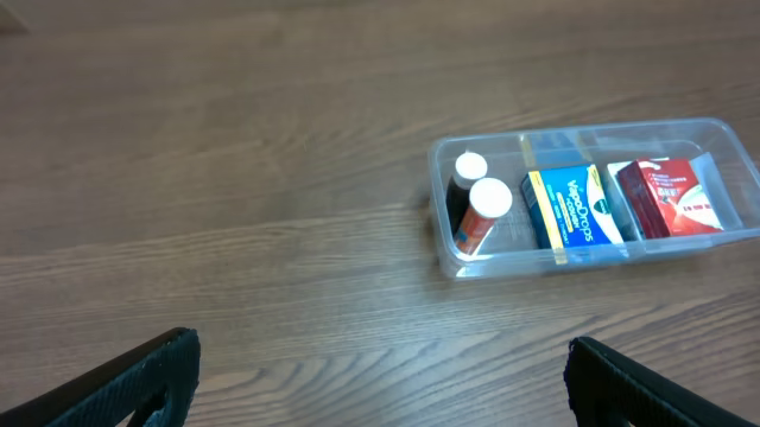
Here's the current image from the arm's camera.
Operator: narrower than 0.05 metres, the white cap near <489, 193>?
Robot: yep
